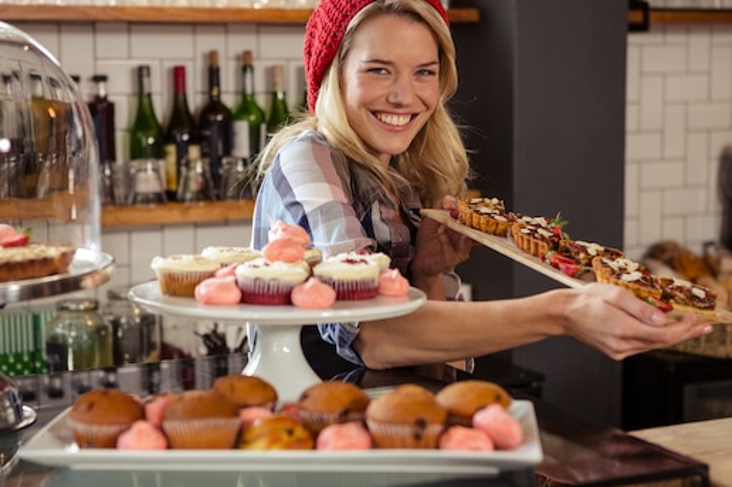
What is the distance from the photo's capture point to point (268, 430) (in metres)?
1.32

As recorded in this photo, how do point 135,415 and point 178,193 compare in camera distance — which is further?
point 178,193

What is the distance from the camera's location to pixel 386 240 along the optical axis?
2345 mm

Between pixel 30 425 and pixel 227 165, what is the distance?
225cm

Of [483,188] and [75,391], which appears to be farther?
[483,188]

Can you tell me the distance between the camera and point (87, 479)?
1.31m

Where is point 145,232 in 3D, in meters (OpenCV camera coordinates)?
(-0.73, -0.04, 4.00)

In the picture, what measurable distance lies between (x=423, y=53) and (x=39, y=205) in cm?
82

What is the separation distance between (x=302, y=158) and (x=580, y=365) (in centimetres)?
223

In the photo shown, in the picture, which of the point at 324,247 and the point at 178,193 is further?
the point at 178,193

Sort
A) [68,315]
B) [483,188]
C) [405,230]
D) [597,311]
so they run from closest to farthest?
1. [597,311]
2. [405,230]
3. [68,315]
4. [483,188]

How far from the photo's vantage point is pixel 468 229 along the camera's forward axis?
2212mm

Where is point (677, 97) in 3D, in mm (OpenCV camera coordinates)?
(1253, -588, 4871)

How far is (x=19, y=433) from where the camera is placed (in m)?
1.58

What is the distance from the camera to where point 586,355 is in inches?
164

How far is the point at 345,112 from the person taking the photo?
2404 mm

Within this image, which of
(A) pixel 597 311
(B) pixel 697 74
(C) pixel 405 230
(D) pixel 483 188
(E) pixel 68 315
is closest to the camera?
(A) pixel 597 311

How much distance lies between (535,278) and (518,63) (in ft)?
2.34

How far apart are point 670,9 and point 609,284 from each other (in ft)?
9.33

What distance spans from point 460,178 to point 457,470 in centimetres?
145

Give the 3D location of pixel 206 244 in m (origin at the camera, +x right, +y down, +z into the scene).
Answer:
(-0.55, 0.00, 4.11)

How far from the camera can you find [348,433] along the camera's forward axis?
1.31m

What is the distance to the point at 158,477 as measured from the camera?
131 cm
